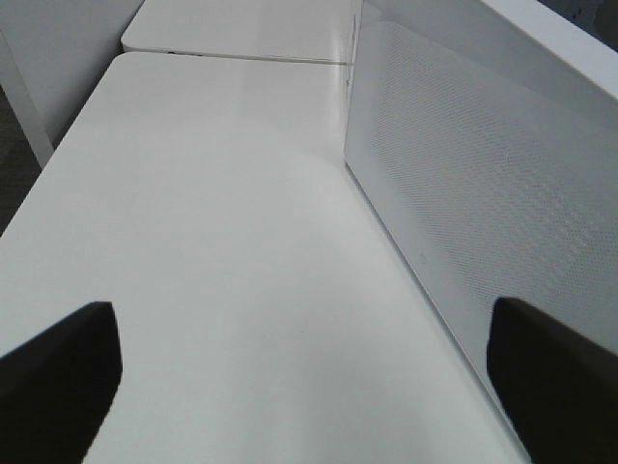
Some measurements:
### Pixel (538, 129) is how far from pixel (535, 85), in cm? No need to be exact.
about 2 cm

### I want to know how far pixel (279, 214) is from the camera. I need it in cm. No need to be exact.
about 49 cm

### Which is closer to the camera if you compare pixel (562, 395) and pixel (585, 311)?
pixel (562, 395)

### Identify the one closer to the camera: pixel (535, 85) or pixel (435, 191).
pixel (535, 85)

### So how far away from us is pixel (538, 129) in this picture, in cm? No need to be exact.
about 26 cm

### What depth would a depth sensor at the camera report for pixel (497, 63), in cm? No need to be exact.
about 27 cm

